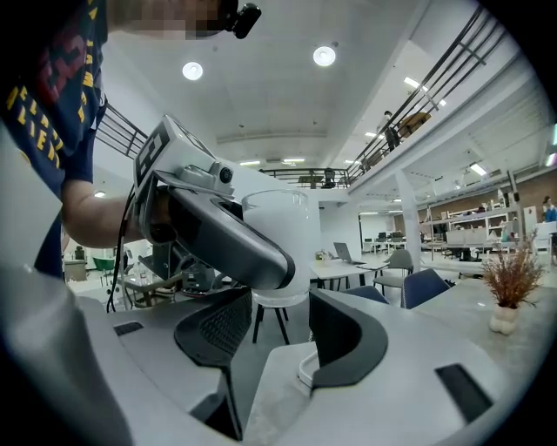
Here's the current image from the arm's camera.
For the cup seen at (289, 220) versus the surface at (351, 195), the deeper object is the surface at (351, 195).
